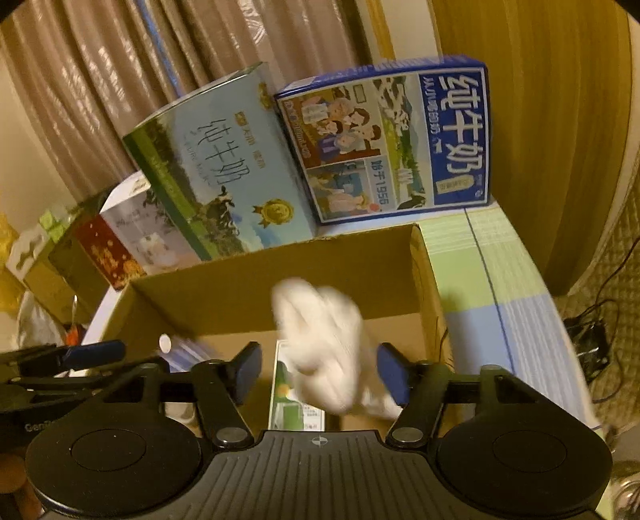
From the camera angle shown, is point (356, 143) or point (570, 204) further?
point (570, 204)

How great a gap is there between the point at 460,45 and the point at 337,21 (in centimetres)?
84.6

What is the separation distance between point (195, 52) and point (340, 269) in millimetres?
1248

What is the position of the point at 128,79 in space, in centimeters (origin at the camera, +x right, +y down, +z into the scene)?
(-90.1, -92.3, 95.1)

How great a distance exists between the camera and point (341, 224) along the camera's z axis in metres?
0.479

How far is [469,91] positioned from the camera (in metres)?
0.293

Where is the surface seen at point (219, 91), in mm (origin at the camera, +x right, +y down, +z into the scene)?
(-120, -218, 288)

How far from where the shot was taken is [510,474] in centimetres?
3.9

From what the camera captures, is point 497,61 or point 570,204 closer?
point 497,61

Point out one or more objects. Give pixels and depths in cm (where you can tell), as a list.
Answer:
- open cardboard box (240, 296): 32.2 cm
- white knitted cloth (324, 352): 13.0 cm
- green-and-white carton (296, 404)

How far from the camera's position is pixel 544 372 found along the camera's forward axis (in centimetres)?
23.4

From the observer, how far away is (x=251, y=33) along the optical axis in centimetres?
87.0

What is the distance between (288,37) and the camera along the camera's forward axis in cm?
91.5

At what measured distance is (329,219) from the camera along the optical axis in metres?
0.479

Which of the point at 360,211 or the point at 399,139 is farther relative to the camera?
the point at 360,211

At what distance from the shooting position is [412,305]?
1.052ft

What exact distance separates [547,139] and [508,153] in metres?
0.100

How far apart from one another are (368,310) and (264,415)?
0.165 metres
